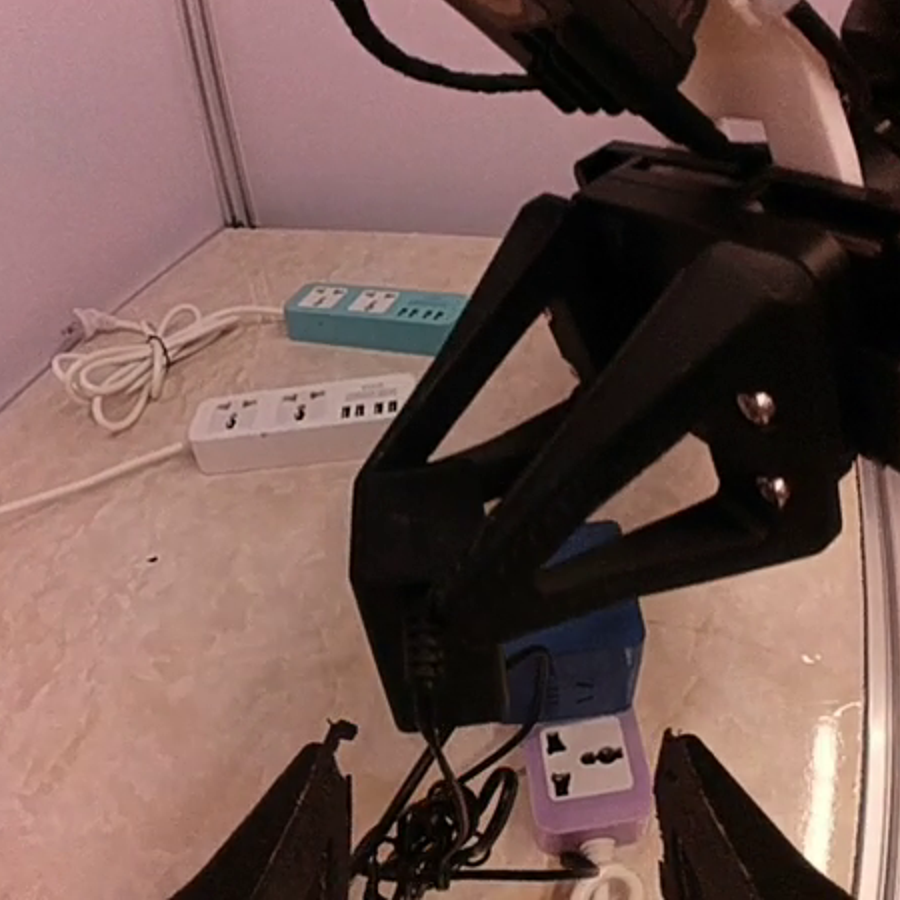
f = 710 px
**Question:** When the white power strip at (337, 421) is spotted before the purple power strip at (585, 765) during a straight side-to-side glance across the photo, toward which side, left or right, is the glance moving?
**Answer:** right

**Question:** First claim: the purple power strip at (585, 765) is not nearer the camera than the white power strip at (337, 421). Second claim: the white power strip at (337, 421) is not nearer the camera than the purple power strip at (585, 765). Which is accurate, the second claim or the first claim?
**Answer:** the second claim

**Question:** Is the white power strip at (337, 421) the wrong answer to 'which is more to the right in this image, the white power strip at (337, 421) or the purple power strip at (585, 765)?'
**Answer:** yes

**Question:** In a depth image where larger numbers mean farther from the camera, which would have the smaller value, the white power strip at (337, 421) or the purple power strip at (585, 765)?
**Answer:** the purple power strip

